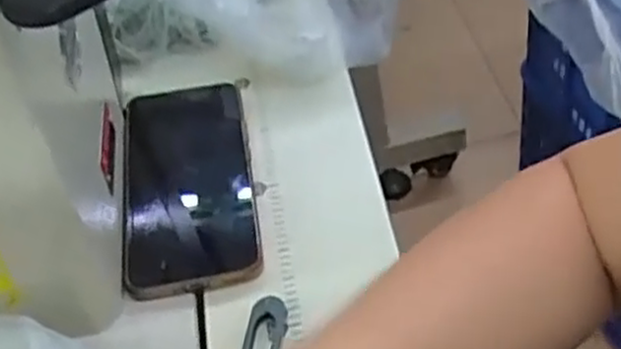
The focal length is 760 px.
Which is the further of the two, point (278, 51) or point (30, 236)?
point (278, 51)

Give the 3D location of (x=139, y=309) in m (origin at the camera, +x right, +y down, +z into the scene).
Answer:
(-0.092, 0.073, 0.431)

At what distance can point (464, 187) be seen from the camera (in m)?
1.445

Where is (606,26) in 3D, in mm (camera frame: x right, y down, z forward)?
(331, -166, 811)

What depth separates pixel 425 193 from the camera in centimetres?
143.0

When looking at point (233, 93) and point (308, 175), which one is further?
point (233, 93)

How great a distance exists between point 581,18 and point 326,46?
1.488 ft

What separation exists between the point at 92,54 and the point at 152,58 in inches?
2.94

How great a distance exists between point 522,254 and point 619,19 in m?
0.566

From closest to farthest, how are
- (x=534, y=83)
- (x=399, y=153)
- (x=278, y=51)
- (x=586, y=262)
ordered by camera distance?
1. (x=586, y=262)
2. (x=278, y=51)
3. (x=534, y=83)
4. (x=399, y=153)

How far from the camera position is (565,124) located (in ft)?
3.798

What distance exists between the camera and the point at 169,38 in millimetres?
571

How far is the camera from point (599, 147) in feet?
1.189

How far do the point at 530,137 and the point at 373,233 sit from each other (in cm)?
90.6

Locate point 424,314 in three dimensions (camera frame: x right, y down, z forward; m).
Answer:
(0.047, 0.057, 0.313)

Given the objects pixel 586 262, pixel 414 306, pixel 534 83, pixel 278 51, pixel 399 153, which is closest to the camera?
pixel 414 306

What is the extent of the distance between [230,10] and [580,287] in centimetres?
29.0

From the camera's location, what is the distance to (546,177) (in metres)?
0.373

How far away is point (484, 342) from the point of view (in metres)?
0.326

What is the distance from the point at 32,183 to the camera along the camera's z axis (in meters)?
0.340

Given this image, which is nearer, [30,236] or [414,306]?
[414,306]

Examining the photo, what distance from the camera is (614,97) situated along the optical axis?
2.660 ft

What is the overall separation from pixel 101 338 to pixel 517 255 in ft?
0.743
